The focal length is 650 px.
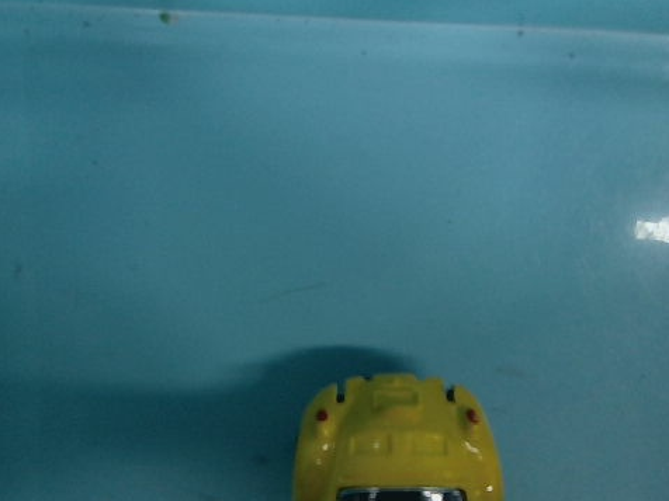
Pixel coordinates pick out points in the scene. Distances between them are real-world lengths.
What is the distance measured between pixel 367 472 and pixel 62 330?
0.305 ft

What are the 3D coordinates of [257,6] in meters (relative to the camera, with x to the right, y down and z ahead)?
(-0.019, -0.059, 0.155)

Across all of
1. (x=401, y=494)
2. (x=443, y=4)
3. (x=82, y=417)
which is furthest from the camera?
(x=82, y=417)

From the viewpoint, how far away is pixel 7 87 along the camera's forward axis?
0.525 feet

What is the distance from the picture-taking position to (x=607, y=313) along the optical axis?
0.167 m

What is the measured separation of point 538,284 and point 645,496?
6.6cm

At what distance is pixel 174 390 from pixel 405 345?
2.43 inches

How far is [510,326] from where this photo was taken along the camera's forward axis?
0.553 feet

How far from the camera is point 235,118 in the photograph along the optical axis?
16.0 centimetres

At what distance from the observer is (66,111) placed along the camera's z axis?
0.527ft

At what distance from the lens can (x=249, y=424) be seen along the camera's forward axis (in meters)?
0.174

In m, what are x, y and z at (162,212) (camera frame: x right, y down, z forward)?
(-0.044, -0.010, 0.165)

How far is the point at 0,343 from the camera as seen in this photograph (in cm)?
17.1

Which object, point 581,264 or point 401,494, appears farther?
point 581,264

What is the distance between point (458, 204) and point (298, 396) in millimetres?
65

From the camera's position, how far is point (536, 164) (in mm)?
161

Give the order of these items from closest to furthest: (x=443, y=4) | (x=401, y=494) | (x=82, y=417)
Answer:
(x=401, y=494)
(x=443, y=4)
(x=82, y=417)

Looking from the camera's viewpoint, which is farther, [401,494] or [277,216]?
[277,216]

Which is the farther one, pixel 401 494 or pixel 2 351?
pixel 2 351

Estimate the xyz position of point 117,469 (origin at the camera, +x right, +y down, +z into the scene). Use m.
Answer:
(-0.058, 0.059, 0.177)

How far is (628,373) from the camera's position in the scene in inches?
6.70

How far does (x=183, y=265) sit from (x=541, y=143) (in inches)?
3.76

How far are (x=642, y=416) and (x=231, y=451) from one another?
10.9 centimetres
